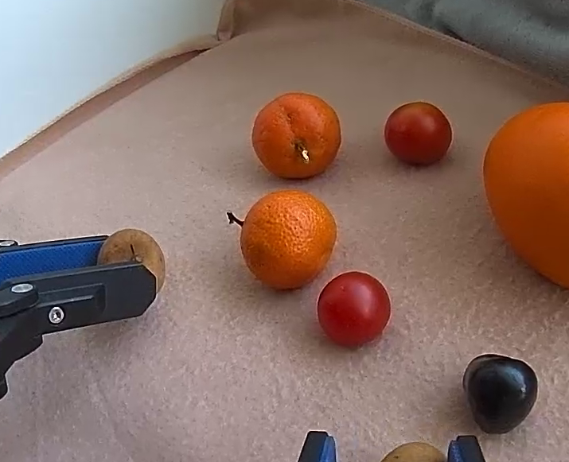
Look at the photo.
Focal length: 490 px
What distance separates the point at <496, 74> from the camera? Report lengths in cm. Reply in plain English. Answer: Depth: 26.7 cm.
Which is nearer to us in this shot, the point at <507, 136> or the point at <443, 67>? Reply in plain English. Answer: I'd say the point at <507, 136>.
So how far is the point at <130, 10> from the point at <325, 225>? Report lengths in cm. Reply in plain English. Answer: It's about 25.8 cm.
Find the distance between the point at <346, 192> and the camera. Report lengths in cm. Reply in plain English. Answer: Estimated at 21.9 cm.
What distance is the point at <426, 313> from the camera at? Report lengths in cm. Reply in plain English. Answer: Around 16.5 cm.
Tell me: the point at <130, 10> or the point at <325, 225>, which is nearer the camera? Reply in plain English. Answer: The point at <325, 225>, by the look of it.
